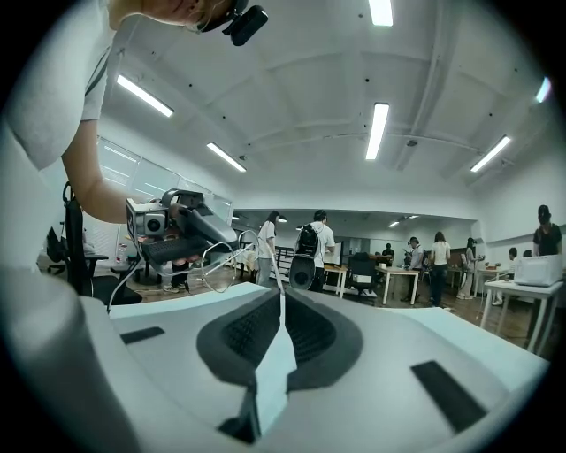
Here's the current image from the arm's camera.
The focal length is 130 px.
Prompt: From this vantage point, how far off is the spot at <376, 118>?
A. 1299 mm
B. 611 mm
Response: A

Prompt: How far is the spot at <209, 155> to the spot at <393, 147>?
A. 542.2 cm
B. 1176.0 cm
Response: A

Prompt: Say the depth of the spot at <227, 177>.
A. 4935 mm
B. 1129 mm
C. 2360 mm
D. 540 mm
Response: A

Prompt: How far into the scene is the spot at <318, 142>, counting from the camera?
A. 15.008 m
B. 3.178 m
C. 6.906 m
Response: B

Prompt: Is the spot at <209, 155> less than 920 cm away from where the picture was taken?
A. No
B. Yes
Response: B

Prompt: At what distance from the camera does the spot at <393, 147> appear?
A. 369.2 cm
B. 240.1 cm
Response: B

